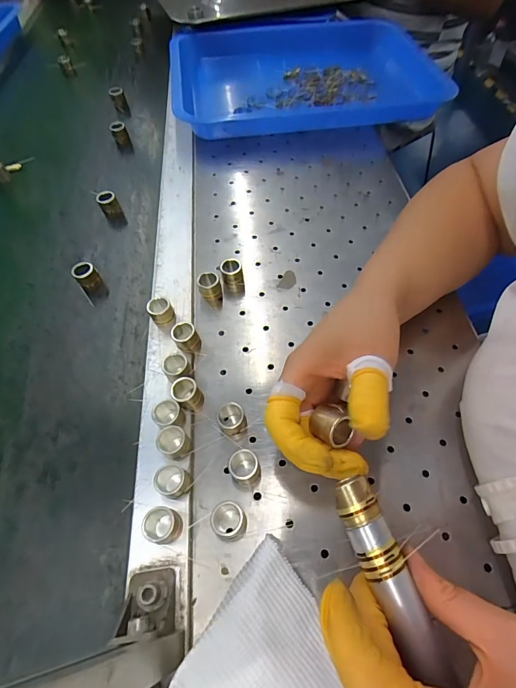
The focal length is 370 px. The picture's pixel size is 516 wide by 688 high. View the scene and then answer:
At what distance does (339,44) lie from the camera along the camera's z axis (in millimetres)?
666

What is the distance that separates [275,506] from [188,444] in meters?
0.08

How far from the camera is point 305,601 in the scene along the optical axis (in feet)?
0.68

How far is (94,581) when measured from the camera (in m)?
0.24

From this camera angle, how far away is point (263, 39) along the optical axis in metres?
0.65

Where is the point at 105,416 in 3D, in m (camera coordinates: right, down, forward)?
(-0.121, 0.058, 0.309)

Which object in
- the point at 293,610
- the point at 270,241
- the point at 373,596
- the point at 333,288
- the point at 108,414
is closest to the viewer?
the point at 373,596

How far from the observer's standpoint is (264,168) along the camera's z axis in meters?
0.48

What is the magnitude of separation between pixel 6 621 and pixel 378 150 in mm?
596

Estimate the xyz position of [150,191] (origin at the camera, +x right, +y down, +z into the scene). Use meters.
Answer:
(-0.134, -0.193, 0.481)

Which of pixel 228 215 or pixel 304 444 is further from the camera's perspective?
pixel 228 215

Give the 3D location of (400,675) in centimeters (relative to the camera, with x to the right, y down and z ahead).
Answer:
(5.1, 11.7, 12.8)

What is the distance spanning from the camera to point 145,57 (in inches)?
27.71

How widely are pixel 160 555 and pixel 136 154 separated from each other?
517 millimetres

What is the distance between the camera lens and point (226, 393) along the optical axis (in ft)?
0.99

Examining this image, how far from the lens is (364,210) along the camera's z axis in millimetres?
421

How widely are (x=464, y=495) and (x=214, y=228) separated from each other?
1.126ft

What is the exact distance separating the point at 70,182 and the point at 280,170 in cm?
27.7

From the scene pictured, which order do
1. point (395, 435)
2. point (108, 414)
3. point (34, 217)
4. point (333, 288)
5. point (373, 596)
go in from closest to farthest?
point (373, 596) < point (395, 435) < point (108, 414) < point (333, 288) < point (34, 217)

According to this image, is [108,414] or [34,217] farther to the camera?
[34,217]

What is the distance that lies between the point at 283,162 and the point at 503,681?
0.51 meters

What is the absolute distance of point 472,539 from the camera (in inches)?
9.16

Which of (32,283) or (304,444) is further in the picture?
(32,283)
